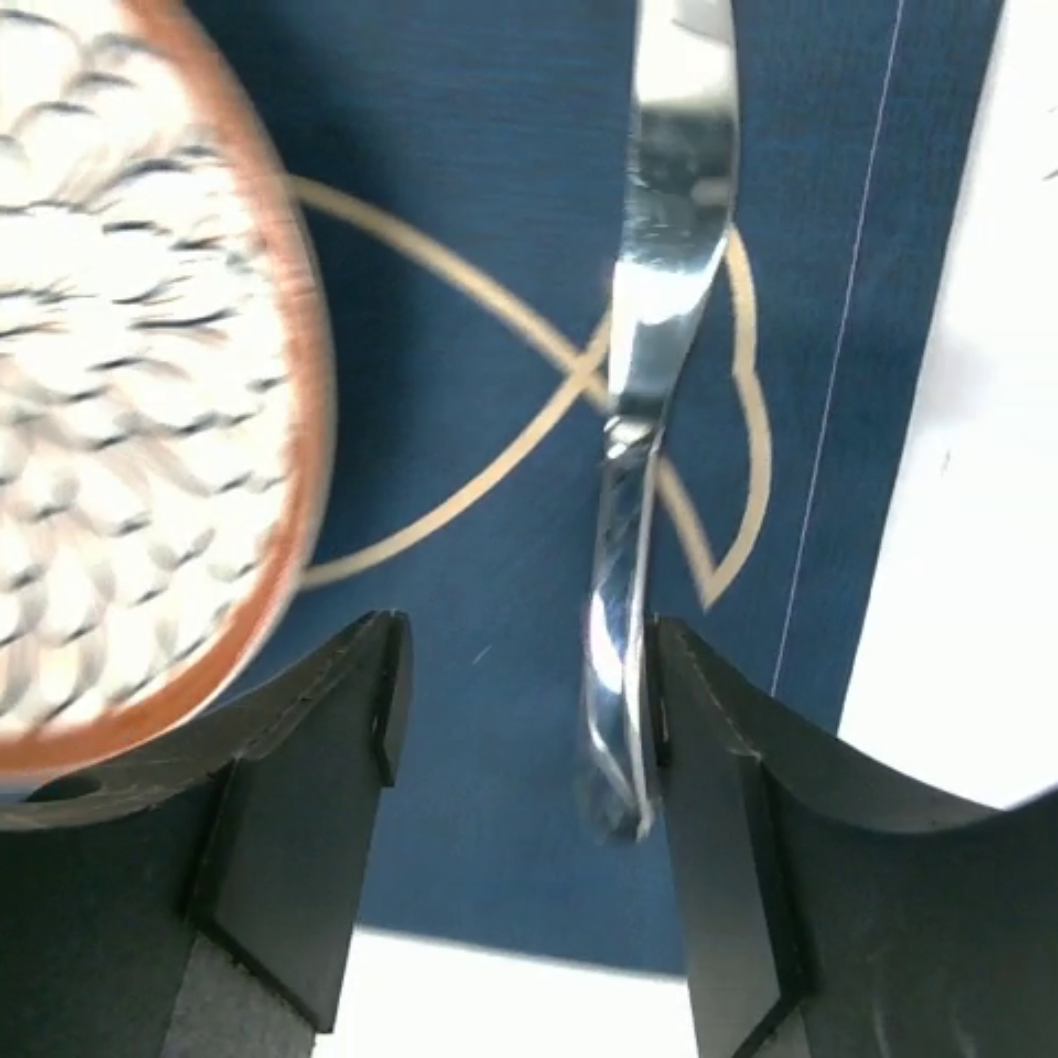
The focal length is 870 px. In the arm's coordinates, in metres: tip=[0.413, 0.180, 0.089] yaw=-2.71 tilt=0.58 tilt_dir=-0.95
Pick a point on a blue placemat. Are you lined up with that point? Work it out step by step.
Blue placemat: pixel (463, 122)
Where the gripper would land: (567, 522)
Offset right in the picture: about -0.023 m
Offset up in the picture: about 0.090 m
Picture right, in the arm's axes = (cos(yaw), sin(yaw)) = (cos(-2.71), sin(-2.71)) = (-0.908, -0.418)
Picture up, in the arm's axes = (-sin(yaw), cos(yaw)) = (0.418, -0.908)
Move = offset right * picture right + offset up * picture up = -0.023 * (-0.908, -0.418) + 0.090 * (0.418, -0.908) = (0.059, -0.072) m
Target = tip + move = (0.413, 0.180) + (0.059, -0.072) = (0.472, 0.108) m
Length of the move = sqrt(0.059^2 + (-0.072)^2) = 0.093 m
Lined up (within 0.02 m)? 0.093 >= 0.02, so no
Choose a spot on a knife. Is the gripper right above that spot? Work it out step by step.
Knife: pixel (679, 170)
Where the gripper would land: (567, 522)
Offset right in the picture: about 0.023 m
Offset up in the picture: about 0.080 m
Picture right, in the arm's axes = (cos(yaw), sin(yaw)) = (cos(-2.71), sin(-2.71)) = (-0.908, -0.418)
Picture up, in the arm's axes = (-sin(yaw), cos(yaw)) = (0.418, -0.908)
Move = offset right * picture right + offset up * picture up = 0.023 * (-0.908, -0.418) + 0.080 * (0.418, -0.908) = (0.013, -0.082) m
Target = tip + move = (0.413, 0.180) + (0.013, -0.082) = (0.426, 0.098) m
Length of the move = sqrt(0.013^2 + (-0.082)^2) = 0.083 m
Lined up (within 0.02 m)? 0.083 >= 0.02, so no
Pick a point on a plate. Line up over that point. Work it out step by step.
Plate: pixel (82, 391)
Where the gripper would land: (567, 522)
Offset right in the picture: about -0.116 m
Offset up in the picture: about 0.032 m
Picture right, in the arm's axes = (cos(yaw), sin(yaw)) = (cos(-2.71), sin(-2.71)) = (-0.908, -0.418)
Picture up, in the arm's axes = (-sin(yaw), cos(yaw)) = (0.418, -0.908)
Move = offset right * picture right + offset up * picture up = -0.116 * (-0.908, -0.418) + 0.032 * (0.418, -0.908) = (0.119, 0.019) m
Target = tip + move = (0.413, 0.180) + (0.119, 0.019) = (0.532, 0.199) m
Length of the move = sqrt(0.119^2 + 0.019^2) = 0.121 m
Lined up already (within 0.02 m)? 0.121 >= 0.02, so no
